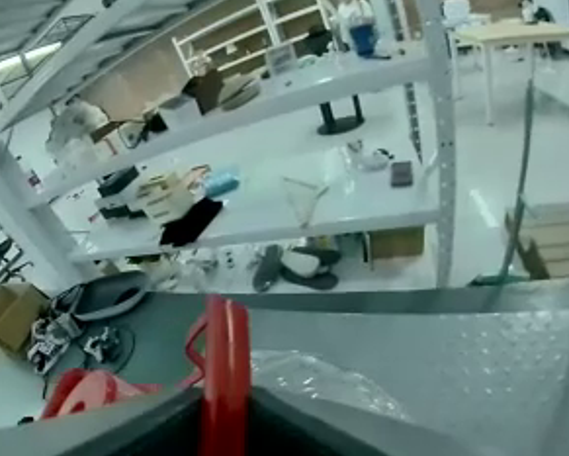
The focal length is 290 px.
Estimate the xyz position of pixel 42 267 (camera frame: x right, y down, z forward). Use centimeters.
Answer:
(-151.2, 23.1, 145.5)

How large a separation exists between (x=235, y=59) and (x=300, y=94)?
18.974ft

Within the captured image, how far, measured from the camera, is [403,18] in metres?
4.46

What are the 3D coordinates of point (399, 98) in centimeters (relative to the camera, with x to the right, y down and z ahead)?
(146.9, -160.1, 356.1)

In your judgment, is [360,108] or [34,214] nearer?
[34,214]

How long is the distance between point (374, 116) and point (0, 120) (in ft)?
11.18

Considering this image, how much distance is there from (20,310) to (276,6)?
6109mm

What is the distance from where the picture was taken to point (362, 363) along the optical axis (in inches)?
27.70

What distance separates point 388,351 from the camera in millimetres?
709

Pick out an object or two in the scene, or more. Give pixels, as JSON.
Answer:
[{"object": "red handle", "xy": [219, 404]}]

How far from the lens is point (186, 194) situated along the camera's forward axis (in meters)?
1.29

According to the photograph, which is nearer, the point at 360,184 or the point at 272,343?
the point at 272,343

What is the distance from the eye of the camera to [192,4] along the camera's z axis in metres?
1.07

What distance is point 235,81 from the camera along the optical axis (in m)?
0.80

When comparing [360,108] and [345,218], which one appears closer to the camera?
[345,218]

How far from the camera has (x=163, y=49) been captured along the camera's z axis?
5.63m

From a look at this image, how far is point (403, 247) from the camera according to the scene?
1.29 m

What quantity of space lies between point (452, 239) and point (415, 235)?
32.7 centimetres
